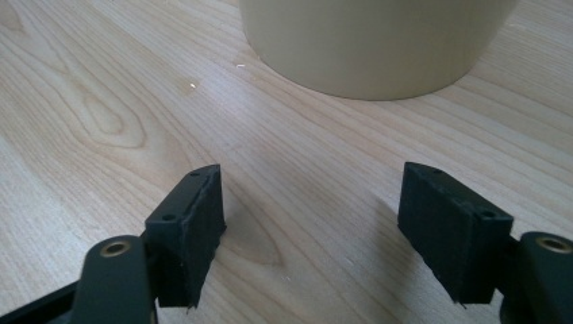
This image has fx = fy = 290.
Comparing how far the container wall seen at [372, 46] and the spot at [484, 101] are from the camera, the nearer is the container wall seen at [372, 46].
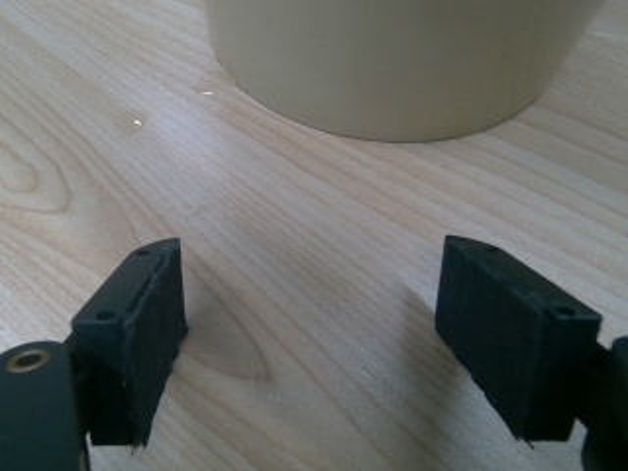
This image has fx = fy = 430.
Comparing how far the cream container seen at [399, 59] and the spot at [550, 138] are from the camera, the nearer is the cream container seen at [399, 59].
